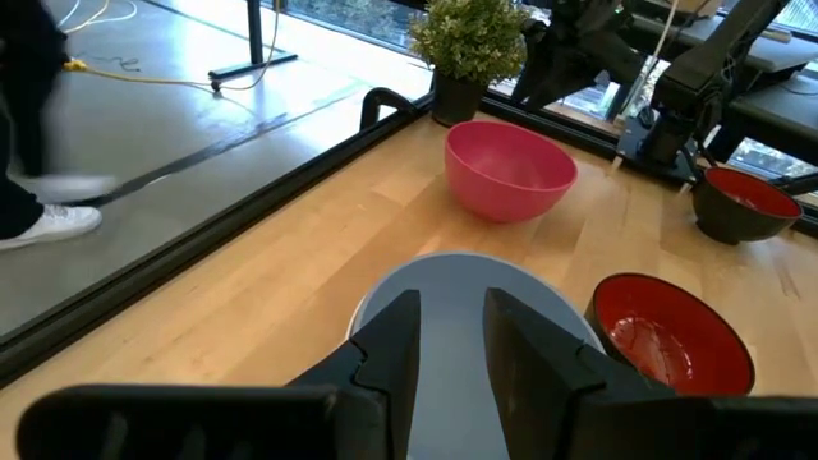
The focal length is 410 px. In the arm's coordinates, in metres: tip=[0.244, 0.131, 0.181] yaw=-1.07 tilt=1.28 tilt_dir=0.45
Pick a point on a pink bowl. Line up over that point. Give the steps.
Pink bowl: pixel (509, 170)
Going straight down, the gripper lands: below the image
Error right in the image ≈ 0.138 m
Error up in the image ≈ 0.390 m
Image right, in the arm's axes = (cos(yaw), sin(yaw)) = (cos(-1.07), sin(-1.07)) = (0.480, -0.877)
Image up, in the arm's axes = (-sin(yaw), cos(yaw)) = (0.877, 0.480)
Move = error right × image right + error up × image up = 0.138 × (0.480, -0.877) + 0.390 × (0.877, 0.480) = (0.408, 0.066) m
New position = tip + move = (0.244, 0.131) + (0.408, 0.066) = (0.652, 0.197) m
Length of the move = √(0.408² + 0.066²) = 0.413 m
Lined up to begin with (within 0.02 m)? 0.413 ≥ 0.02, so no
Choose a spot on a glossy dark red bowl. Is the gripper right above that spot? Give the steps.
Glossy dark red bowl: pixel (662, 332)
Going straight down, the gripper lands: below the image
Error right in the image ≈ 0.224 m
Error up in the image ≈ 0.144 m
Image right, in the arm's axes = (cos(yaw), sin(yaw)) = (cos(-1.07), sin(-1.07)) = (0.480, -0.877)
Image up, in the arm's axes = (-sin(yaw), cos(yaw)) = (0.877, 0.480)
Move = error right × image right + error up × image up = 0.224 × (0.480, -0.877) + 0.144 × (0.877, 0.480) = (0.234, -0.127) m
New position = tip + move = (0.244, 0.131) + (0.234, -0.127) = (0.478, 0.004) m
Length of the move = √(0.234² + (-0.127)²) = 0.266 m
Lined up (within 0.02 m)? 0.266 ≥ 0.02, so no
